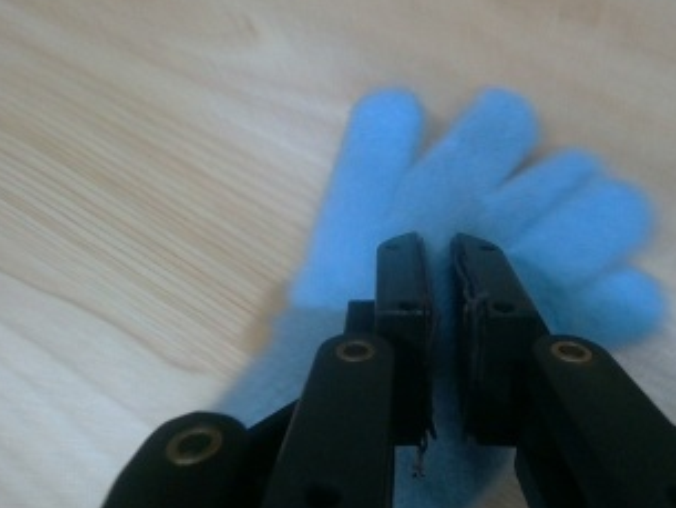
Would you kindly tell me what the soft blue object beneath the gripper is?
It is a light blue fabric glove.
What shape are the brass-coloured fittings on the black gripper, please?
Round, like rings.
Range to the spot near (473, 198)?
Approx. 9.8cm
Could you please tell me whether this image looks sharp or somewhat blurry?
Somewhat blurry.
